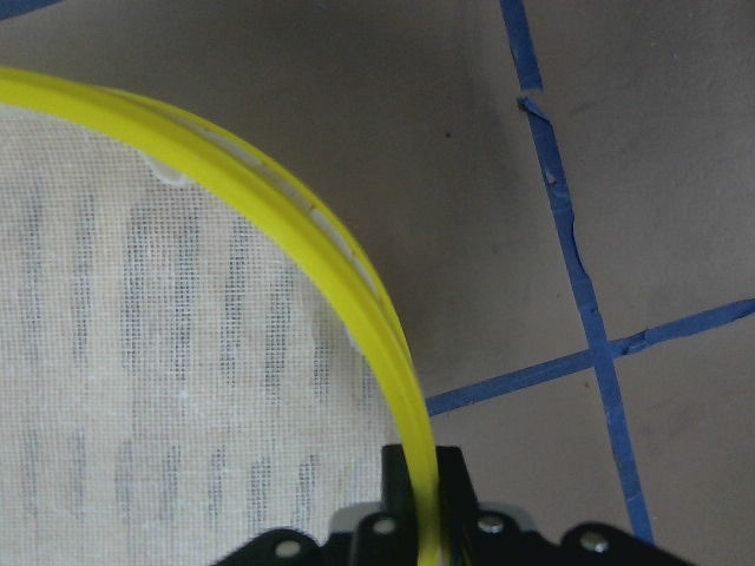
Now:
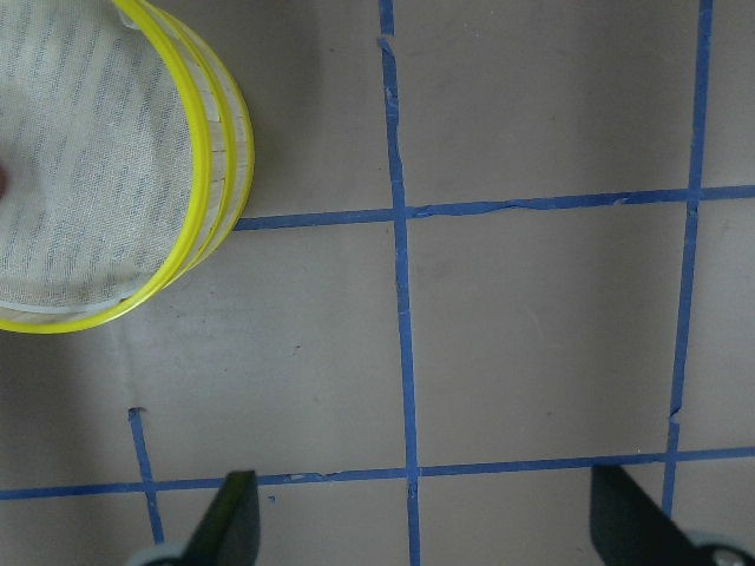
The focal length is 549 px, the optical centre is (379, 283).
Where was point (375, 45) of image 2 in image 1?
[516, 109]
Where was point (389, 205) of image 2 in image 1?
[584, 346]
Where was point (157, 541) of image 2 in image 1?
out of view
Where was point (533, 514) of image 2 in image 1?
out of view
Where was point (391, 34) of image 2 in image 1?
[537, 87]
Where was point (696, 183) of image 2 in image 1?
out of view
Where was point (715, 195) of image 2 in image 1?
out of view
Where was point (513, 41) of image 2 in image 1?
[731, 52]
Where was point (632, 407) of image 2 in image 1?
out of view
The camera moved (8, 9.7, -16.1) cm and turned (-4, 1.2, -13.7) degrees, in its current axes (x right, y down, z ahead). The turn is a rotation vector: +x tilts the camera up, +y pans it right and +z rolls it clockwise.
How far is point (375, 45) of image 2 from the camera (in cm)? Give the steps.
Same point in image 1: (516, 109)
Lens distortion: small
Without the rotation = (516, 109) rotated by (4, -1.2, 13.7) degrees = (549, 104)
Disparity in x = 549 − 375 = 174 px
Pixels from centre = 549 − 379 = 170 px
Depth = (focal length × move right − pixels from centre × move ahead) ÷ disparity = (549 × 8 − 170 × (-16.1)) ÷ 174 = (4392 − (-2737)) ÷ 174 = 7129 ÷ 174 = 41.0 cm
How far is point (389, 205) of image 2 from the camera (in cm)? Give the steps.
Same point in image 1: (584, 346)
Lens distortion: small
Without the rotation = (584, 346) rotated by (4, -1.2, 13.7) degrees = (554, 352)
Disparity in x = 554 − 389 = 165 px
Pixels from centre = 554 − 379 = 175 px
Depth = (focal length × move right − pixels from centre × move ahead) ÷ disparity = (549 × 8 − 175 × (-16.1)) ÷ 165 = (4392 − (-2817.5)) ÷ 165 = 7209.5 ÷ 165 = 43.7 cm
